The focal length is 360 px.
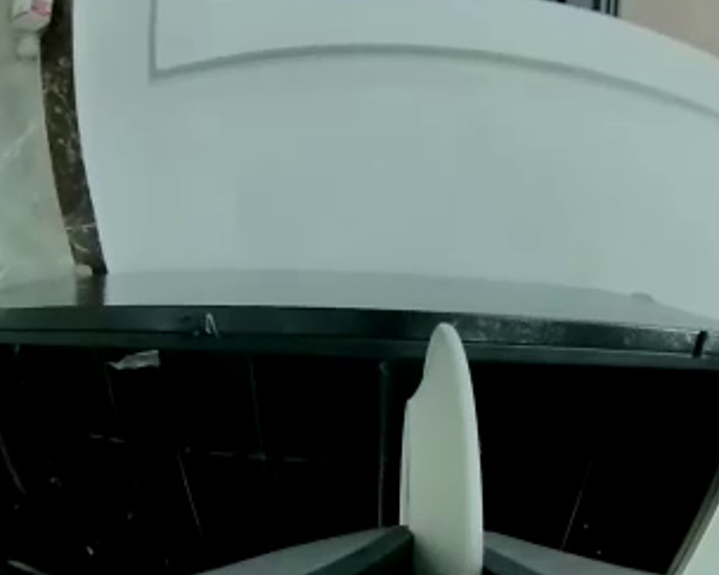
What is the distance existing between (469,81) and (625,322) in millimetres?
414

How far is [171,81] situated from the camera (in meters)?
0.526

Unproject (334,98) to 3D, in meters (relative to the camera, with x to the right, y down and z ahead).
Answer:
(-0.040, -0.275, 0.511)

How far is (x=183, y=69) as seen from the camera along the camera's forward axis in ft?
1.691

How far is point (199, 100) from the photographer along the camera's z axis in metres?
0.532

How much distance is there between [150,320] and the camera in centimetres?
25.5

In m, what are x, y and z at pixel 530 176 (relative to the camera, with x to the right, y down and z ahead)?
(0.251, -0.176, 0.504)

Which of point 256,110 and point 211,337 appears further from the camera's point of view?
point 256,110

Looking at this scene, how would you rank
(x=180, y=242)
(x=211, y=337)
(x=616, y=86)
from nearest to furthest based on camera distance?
(x=211, y=337) < (x=616, y=86) < (x=180, y=242)

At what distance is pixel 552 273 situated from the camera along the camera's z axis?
533 mm

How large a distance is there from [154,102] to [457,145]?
477 millimetres

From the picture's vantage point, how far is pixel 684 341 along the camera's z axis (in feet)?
0.696

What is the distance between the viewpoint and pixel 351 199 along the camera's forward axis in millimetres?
550

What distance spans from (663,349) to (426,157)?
0.406 metres

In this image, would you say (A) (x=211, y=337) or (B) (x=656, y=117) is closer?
(A) (x=211, y=337)

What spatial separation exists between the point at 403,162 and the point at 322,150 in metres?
0.119

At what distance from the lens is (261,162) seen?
551mm

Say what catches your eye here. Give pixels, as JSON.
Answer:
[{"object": "plate", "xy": [436, 448]}]
